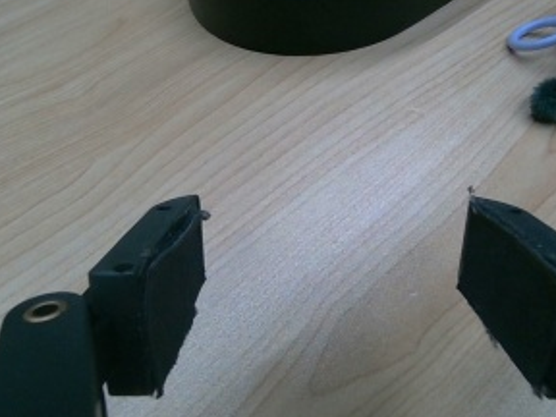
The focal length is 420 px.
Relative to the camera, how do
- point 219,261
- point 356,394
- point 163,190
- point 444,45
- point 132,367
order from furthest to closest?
1. point 444,45
2. point 163,190
3. point 219,261
4. point 356,394
5. point 132,367

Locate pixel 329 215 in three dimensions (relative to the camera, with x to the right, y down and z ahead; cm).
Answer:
(1.9, 0.2, 15.5)

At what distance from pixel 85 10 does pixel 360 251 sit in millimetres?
226

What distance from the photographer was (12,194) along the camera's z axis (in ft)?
0.580

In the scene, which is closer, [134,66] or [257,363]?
[257,363]

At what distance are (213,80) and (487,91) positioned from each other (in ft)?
0.418

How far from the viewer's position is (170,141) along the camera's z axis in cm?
18.5

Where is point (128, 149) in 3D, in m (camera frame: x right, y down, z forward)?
(-0.065, -0.026, 0.185)

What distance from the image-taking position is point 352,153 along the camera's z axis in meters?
0.170

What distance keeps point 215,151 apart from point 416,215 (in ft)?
0.281

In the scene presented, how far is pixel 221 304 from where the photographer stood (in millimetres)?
140

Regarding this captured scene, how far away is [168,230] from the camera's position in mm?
86

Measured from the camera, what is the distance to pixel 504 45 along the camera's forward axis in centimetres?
19.7

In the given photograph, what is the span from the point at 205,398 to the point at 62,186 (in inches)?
4.25

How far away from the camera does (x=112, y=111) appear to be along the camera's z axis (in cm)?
20.0

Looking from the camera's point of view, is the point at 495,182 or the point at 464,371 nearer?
the point at 464,371

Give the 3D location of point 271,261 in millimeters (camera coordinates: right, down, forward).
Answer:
(-2, 18, 146)

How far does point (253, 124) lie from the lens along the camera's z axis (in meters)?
0.185

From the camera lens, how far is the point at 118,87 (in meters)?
0.209

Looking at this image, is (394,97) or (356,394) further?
(394,97)

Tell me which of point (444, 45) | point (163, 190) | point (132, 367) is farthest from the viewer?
point (444, 45)

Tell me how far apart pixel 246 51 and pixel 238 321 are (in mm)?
143
